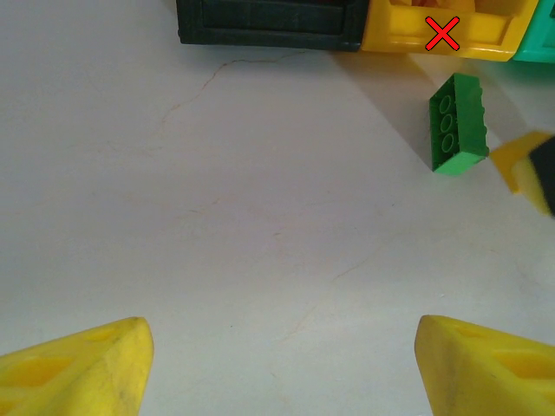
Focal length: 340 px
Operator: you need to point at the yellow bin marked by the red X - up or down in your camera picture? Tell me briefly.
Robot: Move up in the image.
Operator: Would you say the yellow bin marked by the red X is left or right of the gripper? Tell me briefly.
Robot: Right, that's it.
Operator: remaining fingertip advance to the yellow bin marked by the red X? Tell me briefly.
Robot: 7.7 inches more.
